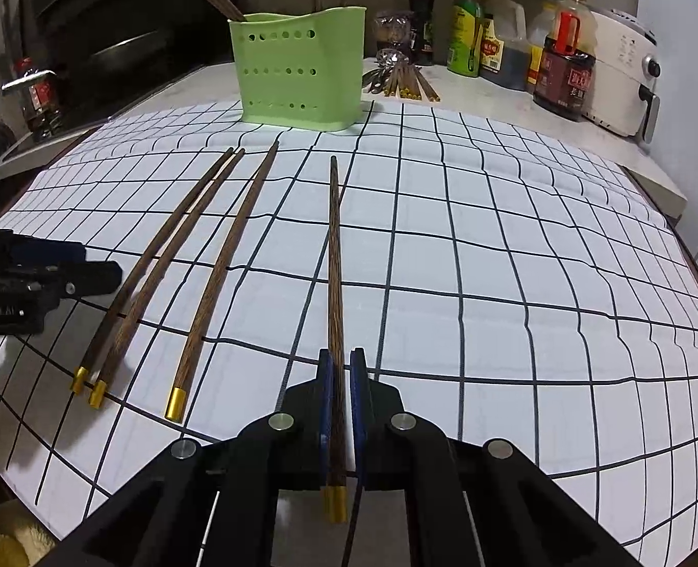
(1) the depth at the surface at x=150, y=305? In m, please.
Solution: 0.156 m
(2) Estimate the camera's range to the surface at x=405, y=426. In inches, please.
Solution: 2.9 in
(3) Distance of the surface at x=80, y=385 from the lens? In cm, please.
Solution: 11.8 cm
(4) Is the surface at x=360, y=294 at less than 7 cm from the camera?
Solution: no
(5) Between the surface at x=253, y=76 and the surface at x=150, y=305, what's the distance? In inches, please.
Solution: 10.6 in
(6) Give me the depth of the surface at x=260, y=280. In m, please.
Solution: 0.169 m
